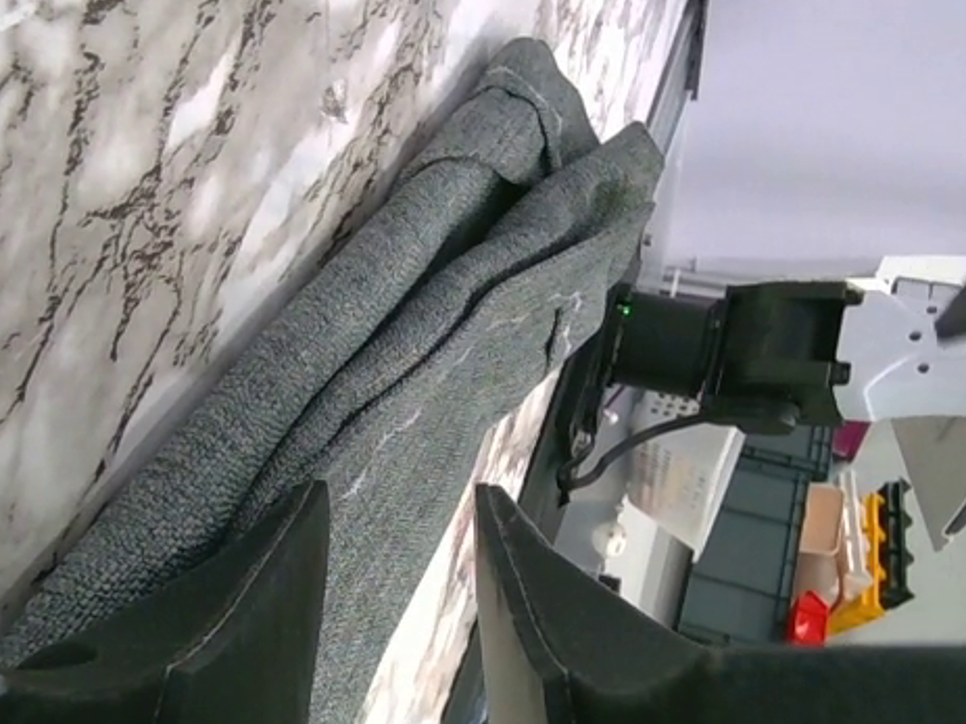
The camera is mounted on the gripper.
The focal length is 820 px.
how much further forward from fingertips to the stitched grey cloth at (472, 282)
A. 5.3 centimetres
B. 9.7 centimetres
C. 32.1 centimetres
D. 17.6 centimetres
A.
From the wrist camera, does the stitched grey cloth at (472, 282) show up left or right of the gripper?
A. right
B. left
A.
